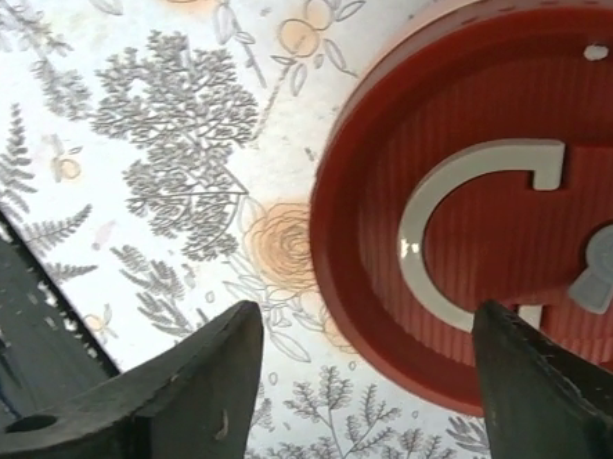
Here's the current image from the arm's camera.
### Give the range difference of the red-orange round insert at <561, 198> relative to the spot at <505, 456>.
0.9 inches

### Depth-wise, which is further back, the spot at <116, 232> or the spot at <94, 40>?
the spot at <116, 232>

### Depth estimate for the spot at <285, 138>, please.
8.2 inches

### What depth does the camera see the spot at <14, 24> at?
8.2 inches

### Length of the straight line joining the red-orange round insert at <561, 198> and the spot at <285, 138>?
4.0 inches

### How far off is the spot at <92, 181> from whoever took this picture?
9.2 inches

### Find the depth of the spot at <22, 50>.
8.4 inches

